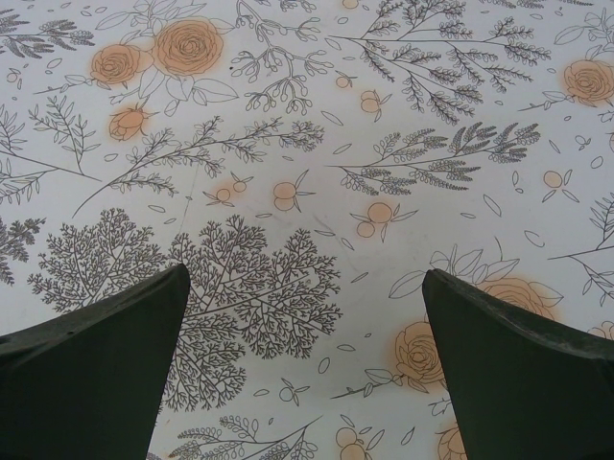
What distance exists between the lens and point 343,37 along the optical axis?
0.698ft

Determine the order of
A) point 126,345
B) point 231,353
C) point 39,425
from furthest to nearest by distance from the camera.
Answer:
point 231,353
point 126,345
point 39,425

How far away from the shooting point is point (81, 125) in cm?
19.8

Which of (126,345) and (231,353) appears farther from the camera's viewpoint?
(231,353)

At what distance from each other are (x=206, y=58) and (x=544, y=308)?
0.703ft

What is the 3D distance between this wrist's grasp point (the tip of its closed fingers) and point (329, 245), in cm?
3.4

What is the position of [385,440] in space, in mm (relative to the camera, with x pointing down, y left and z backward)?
(89, -32, -157)

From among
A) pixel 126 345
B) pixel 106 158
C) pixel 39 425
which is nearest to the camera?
pixel 39 425

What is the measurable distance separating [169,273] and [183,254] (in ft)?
0.146

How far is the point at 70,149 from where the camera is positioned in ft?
0.638

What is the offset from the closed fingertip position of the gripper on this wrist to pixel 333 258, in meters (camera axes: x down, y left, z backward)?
(-0.005, -0.013, -0.029)

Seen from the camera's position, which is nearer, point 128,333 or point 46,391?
point 46,391

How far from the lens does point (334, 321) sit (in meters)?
0.170

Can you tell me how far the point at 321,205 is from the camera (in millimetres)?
185

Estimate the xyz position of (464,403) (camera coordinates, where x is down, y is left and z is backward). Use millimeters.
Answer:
(52, -46, -110)

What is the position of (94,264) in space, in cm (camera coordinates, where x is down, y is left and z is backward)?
(1.7, 10.2, -17.8)

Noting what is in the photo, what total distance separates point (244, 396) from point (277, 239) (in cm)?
7.1

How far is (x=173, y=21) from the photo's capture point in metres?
0.217

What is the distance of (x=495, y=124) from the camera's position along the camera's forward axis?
197mm

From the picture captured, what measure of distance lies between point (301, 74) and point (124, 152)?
0.103 meters

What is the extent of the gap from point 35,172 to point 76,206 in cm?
3.1

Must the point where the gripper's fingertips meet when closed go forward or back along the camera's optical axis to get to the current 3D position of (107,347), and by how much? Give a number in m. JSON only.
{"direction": "back", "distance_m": 0.057}

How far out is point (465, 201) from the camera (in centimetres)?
18.5

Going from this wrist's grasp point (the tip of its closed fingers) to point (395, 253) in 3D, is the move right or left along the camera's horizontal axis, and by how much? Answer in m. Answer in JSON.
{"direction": "right", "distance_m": 0.043}

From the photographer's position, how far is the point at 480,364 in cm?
10.0

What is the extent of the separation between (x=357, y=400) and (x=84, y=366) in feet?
0.373

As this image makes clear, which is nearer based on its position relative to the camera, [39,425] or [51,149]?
[39,425]
